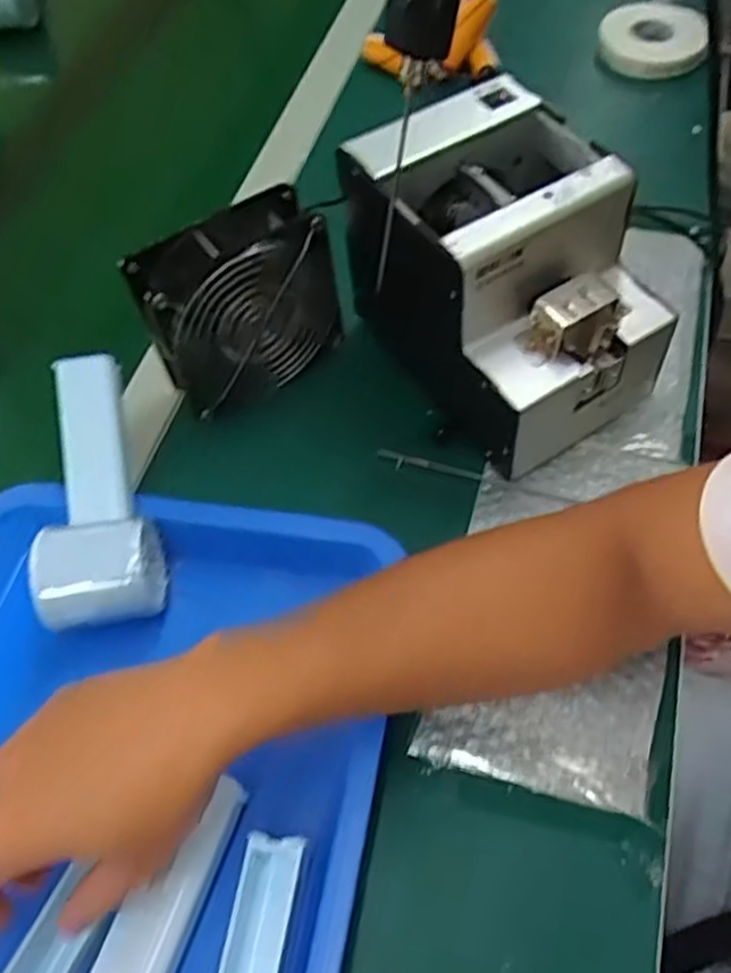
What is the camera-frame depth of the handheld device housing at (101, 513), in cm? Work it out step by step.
Edges: (63, 358), (104, 623)
Physical size parallel to the image plane ≈ 15.2 cm
Size in the image = √((104 − 63)² + (623 − 358)²) = 268 px
Focal length ≈ 810 px
Depth = focal length × physical size / size in the image = 810 × 15.2 / 268 = 45.9 cm
